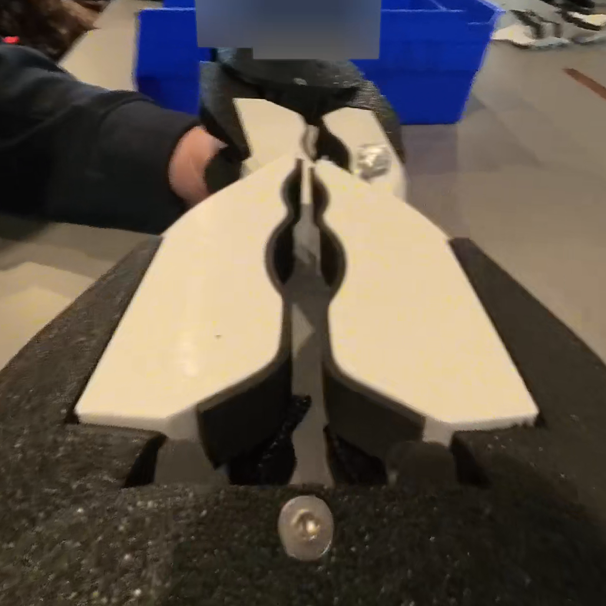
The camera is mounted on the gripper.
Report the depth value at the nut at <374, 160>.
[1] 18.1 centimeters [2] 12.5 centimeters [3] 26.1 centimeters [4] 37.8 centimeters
1
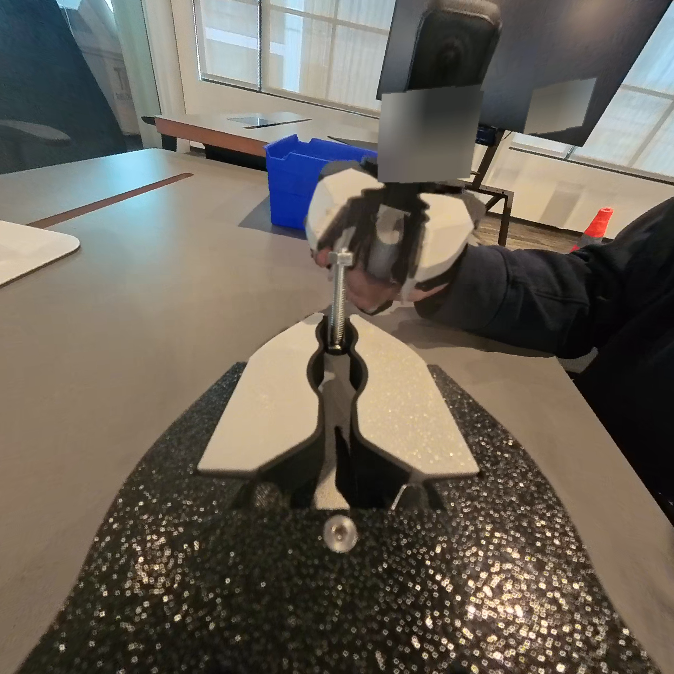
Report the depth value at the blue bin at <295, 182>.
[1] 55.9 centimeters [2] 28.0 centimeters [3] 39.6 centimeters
3
